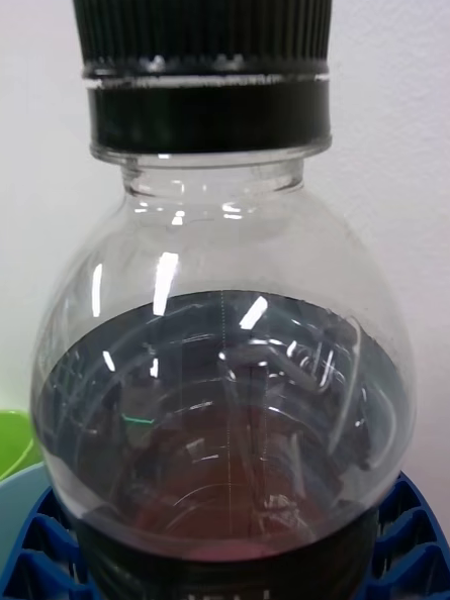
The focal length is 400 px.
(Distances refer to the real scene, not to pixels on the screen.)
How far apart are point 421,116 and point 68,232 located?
0.758 feet

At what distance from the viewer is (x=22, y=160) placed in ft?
0.911

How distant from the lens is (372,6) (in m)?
0.182

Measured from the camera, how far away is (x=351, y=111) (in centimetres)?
19.6

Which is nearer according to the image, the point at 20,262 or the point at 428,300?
the point at 428,300

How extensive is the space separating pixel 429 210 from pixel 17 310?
0.321 m

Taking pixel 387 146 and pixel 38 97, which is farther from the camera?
pixel 38 97

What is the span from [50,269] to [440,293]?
10.63 inches

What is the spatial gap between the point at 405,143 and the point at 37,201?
0.239 meters

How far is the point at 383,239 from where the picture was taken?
0.711ft

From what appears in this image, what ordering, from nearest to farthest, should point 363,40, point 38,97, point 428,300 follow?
point 363,40
point 428,300
point 38,97

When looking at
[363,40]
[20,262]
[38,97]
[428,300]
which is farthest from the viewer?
[20,262]

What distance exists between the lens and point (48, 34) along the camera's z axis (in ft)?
0.782

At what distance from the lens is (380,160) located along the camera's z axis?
201 millimetres

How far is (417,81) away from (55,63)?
20.4 cm

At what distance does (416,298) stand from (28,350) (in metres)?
0.320

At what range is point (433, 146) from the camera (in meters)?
0.191

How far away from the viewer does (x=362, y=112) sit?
19.4 centimetres

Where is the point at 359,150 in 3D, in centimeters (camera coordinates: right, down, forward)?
(6.8, -7.6, 20.2)

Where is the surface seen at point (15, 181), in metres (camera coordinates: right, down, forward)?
(-0.151, -0.086, 0.288)

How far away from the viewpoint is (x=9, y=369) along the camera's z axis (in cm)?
38.1

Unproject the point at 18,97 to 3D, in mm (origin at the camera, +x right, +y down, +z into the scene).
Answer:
(-135, -132, 261)
